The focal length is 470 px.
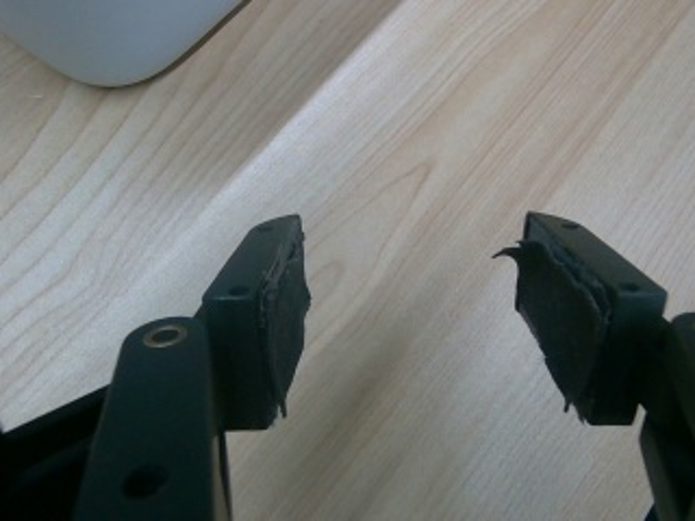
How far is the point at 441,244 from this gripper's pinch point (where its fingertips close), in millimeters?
54

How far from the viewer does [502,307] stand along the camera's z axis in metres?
0.157

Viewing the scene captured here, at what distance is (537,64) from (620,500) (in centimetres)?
15.8

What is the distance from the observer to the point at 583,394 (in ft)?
0.260

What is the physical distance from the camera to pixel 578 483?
143 mm

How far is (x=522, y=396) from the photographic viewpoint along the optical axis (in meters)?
0.150

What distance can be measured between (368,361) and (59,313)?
0.100 m

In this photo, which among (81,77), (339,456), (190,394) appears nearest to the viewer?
(190,394)

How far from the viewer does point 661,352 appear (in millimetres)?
72

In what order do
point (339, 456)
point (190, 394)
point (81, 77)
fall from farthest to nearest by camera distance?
point (81, 77) > point (339, 456) > point (190, 394)

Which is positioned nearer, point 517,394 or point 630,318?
point 630,318

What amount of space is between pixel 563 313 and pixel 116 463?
75mm

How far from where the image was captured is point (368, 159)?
0.556 feet

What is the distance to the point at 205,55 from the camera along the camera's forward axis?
0.588 feet

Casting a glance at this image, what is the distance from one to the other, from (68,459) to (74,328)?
99 mm

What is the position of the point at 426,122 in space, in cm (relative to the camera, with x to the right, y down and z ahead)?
(3.0, -5.1, 17.3)

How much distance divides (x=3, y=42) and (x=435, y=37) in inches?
6.30

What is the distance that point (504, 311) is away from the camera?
156 millimetres

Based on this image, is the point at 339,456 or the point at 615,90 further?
the point at 615,90

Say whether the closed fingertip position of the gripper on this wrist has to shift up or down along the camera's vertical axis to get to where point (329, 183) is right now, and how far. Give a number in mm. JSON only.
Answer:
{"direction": "up", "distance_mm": 29}

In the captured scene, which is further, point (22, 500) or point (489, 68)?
point (489, 68)

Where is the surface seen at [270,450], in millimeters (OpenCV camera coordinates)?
(-23, 58, 146)

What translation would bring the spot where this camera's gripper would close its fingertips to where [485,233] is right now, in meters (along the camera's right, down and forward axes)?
(0.031, -0.012, 0.052)

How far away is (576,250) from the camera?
8.7cm

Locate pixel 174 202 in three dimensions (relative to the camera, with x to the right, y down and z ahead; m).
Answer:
(-0.059, -0.020, 0.165)

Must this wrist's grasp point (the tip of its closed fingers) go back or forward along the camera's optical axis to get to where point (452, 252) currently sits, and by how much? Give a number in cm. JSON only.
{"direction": "forward", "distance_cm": 5.1}

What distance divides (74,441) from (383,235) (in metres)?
0.111
